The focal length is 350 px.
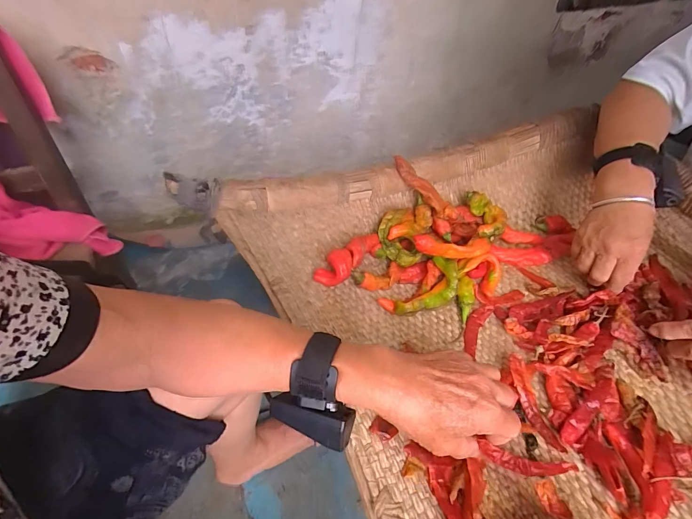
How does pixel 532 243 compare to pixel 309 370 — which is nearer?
pixel 309 370

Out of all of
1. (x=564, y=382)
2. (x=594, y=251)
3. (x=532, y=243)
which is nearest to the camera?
(x=564, y=382)

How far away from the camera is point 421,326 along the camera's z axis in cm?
42.7

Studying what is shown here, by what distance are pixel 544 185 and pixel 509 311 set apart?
0.249m

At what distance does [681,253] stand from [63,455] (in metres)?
0.753

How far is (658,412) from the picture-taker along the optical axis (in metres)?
0.371

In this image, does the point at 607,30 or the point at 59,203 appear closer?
the point at 59,203

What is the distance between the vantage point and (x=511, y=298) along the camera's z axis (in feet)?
1.502

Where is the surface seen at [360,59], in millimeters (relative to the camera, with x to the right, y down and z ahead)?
(32, -434, 758)

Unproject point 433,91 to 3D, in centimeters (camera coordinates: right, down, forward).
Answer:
(22.8, -43.6, 90.9)

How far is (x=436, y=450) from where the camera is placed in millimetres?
274

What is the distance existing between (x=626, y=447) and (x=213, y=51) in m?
0.839

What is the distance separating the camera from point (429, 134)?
1.050m

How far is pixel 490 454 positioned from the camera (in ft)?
1.020

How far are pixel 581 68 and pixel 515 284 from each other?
1.052 m

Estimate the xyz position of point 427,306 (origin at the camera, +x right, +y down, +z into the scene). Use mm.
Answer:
(97, 57, 418)

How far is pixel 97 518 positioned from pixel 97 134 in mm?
649

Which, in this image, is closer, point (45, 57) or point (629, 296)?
point (629, 296)

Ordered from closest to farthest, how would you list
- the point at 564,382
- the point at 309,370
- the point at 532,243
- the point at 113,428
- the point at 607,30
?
the point at 309,370 → the point at 113,428 → the point at 564,382 → the point at 532,243 → the point at 607,30

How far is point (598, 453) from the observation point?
0.321 meters

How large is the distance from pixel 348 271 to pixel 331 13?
52.5 centimetres

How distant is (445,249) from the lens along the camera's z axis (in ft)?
1.440

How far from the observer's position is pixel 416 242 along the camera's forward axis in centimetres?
42.8
